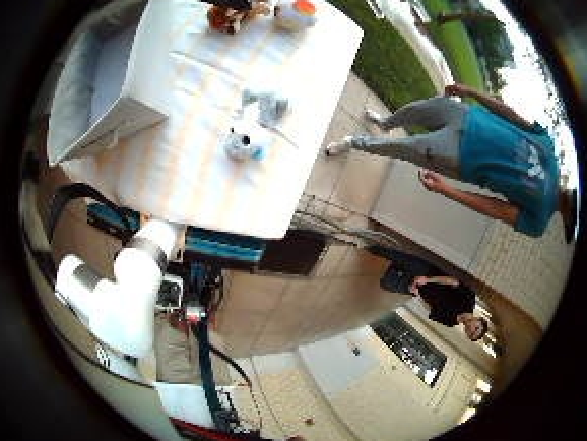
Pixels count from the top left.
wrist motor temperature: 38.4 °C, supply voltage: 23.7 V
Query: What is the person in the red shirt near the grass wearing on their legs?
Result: The shirt is blue, not red; they're wearing grey trousers.
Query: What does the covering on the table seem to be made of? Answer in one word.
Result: Fabric
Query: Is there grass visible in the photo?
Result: Yes, there is.
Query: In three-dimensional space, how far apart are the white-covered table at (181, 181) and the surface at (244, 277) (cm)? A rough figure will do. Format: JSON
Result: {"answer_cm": 130}
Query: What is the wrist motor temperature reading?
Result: 38.4 °C
